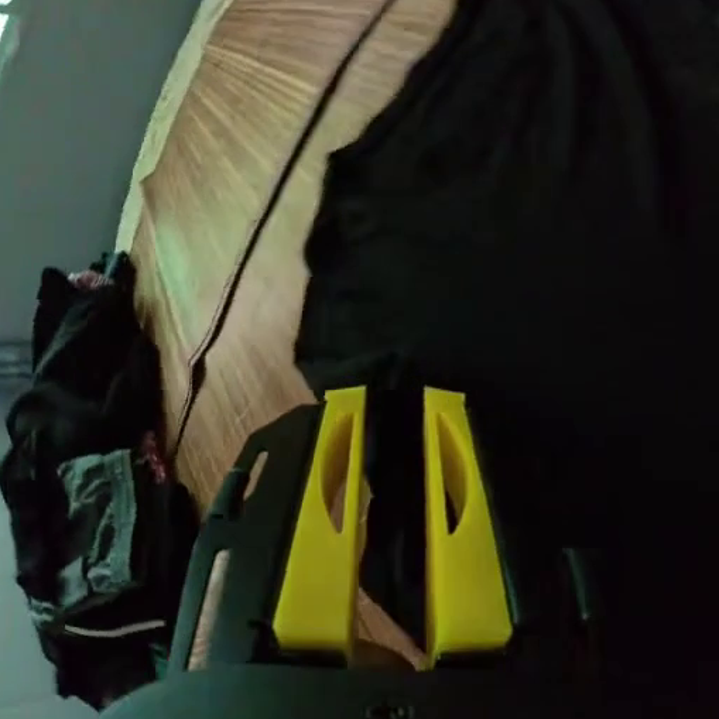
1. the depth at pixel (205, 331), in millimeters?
Roughly 547 millimeters.
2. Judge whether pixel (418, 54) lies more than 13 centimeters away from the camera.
Yes.
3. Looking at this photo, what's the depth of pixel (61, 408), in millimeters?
Roughly 674 millimeters.
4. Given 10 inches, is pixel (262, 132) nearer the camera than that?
No.
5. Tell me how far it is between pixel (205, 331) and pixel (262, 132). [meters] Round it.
Roughly 0.28 meters.
